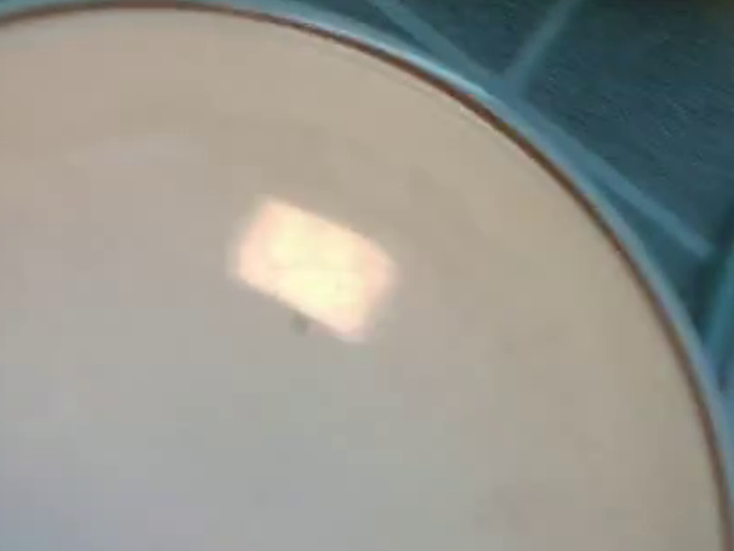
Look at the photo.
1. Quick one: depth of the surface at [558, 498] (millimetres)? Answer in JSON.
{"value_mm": 216}
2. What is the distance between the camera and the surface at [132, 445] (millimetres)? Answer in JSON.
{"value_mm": 217}
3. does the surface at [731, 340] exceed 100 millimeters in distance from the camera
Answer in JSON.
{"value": true}
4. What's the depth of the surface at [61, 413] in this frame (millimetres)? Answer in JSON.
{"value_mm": 217}
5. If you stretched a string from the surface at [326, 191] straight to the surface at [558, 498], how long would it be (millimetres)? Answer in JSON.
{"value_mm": 52}
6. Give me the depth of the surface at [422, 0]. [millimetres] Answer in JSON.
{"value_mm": 220}
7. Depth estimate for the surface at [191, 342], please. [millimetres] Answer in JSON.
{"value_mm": 217}
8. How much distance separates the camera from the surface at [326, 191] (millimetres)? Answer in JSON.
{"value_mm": 213}
